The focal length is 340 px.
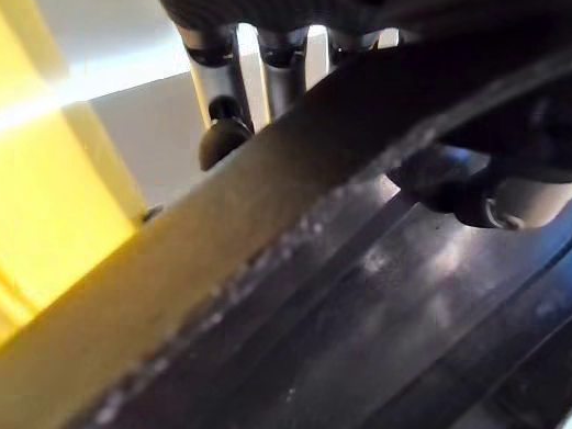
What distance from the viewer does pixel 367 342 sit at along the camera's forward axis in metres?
0.171

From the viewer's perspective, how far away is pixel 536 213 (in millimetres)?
80

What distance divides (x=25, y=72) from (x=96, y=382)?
0.259m

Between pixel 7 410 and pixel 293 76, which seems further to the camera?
pixel 293 76

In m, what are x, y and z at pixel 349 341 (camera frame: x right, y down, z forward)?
(0.032, 0.063, 0.167)

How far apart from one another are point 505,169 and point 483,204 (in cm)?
1.8

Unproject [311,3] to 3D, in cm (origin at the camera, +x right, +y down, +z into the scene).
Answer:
(0.5, -3.8, 6.3)

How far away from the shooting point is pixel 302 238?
0.052m

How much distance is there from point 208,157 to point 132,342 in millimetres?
75

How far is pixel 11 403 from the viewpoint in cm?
5.4

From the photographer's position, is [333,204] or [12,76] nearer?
[333,204]

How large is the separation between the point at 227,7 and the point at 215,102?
0.174 ft

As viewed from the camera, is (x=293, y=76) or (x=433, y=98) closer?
(x=433, y=98)

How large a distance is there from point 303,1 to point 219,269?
0.050m

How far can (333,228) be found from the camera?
13.0 centimetres

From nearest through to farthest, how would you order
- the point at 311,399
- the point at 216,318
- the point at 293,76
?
1. the point at 216,318
2. the point at 293,76
3. the point at 311,399

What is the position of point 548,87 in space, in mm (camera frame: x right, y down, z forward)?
(42, -20, 53)

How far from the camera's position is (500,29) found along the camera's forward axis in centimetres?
5.1

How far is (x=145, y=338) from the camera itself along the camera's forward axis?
50 millimetres

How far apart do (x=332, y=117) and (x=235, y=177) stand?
21mm

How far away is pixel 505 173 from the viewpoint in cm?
7.7

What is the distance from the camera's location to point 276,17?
2.85 inches

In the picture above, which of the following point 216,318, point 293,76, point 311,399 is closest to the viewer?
point 216,318
